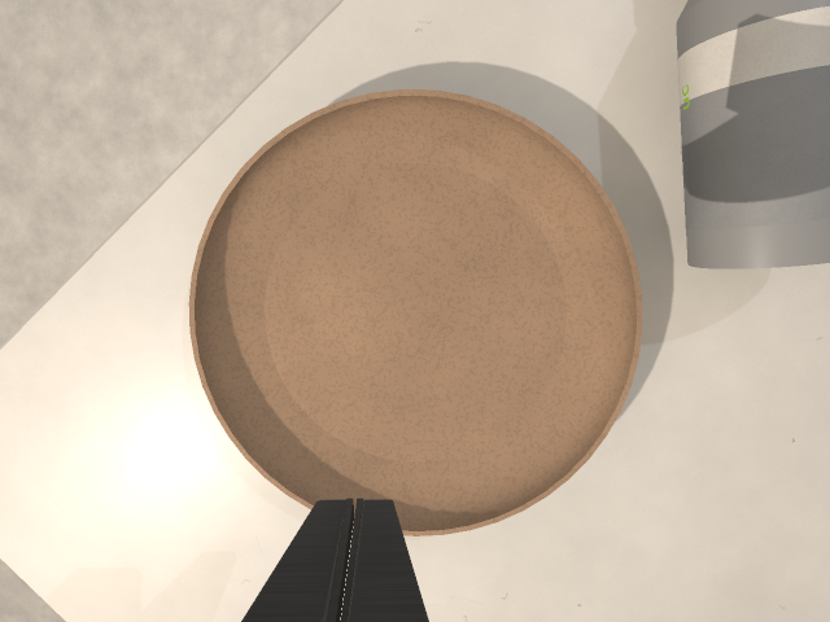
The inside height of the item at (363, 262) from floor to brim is 0.9 inches.
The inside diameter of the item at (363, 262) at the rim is 7.5 inches.
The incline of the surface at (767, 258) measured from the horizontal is 34 degrees.
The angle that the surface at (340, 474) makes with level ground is 29 degrees.
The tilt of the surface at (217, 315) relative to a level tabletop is 44 degrees.
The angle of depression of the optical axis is 80 degrees.
